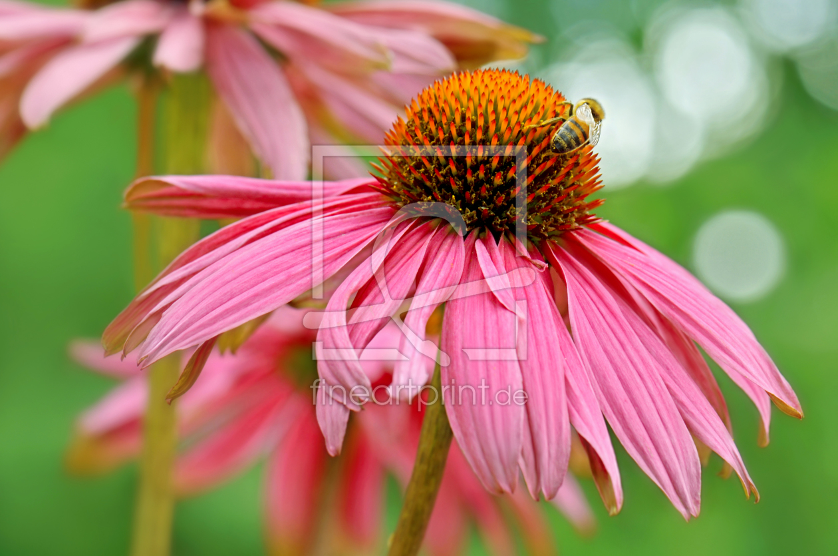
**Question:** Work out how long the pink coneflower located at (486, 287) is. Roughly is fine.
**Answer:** 112 mm

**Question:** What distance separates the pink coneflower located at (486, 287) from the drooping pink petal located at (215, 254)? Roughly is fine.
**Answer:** 45 mm

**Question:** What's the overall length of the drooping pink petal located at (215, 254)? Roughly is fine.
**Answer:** 51 mm

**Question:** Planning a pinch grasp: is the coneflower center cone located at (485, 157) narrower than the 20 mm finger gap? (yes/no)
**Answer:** no

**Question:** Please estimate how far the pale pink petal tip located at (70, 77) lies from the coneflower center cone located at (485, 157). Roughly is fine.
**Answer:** 85 mm

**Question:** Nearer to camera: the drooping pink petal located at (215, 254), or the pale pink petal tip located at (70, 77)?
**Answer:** the drooping pink petal

